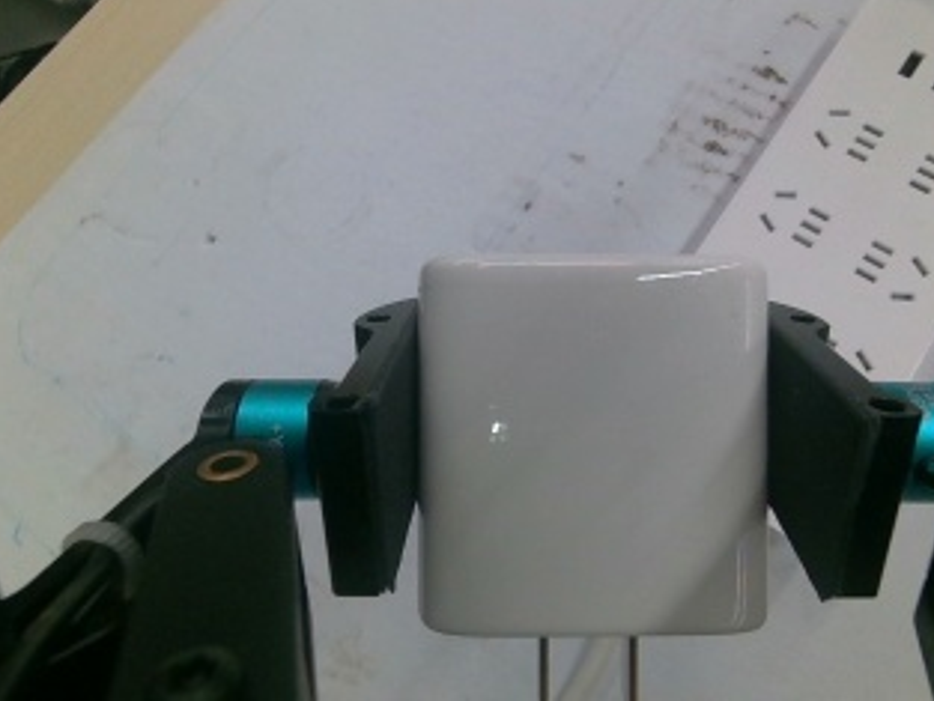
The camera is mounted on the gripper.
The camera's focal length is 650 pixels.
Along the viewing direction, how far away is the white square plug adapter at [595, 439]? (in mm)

about 88 mm

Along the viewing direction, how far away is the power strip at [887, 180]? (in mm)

about 240 mm

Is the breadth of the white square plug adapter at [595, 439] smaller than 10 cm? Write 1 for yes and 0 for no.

1

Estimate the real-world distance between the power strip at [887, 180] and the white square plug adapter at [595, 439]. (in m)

about 0.210 m

